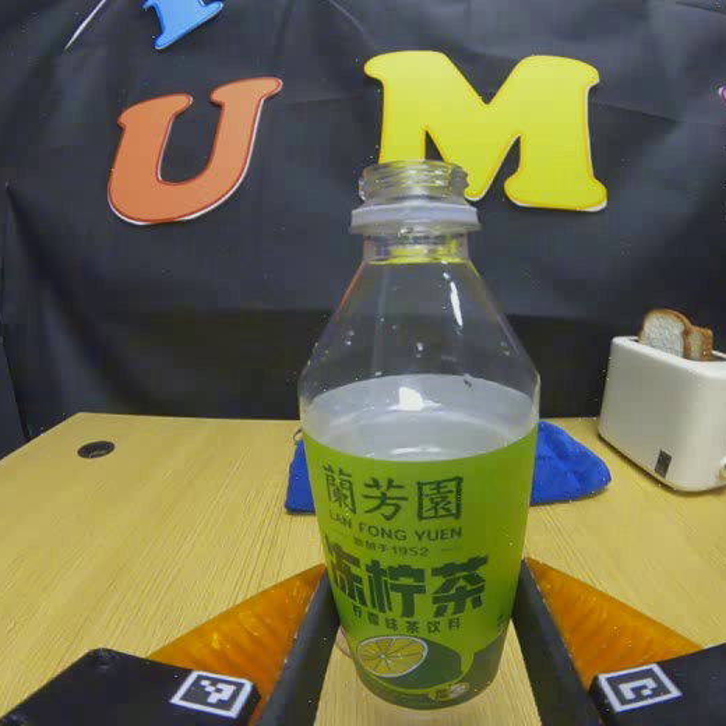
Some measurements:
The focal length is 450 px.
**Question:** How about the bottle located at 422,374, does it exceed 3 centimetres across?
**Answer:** yep

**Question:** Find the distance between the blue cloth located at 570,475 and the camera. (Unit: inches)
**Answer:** 16.4 inches

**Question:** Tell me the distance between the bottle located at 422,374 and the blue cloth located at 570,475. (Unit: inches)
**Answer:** 14.6 inches

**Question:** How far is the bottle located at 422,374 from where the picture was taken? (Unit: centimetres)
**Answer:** 9.2 centimetres

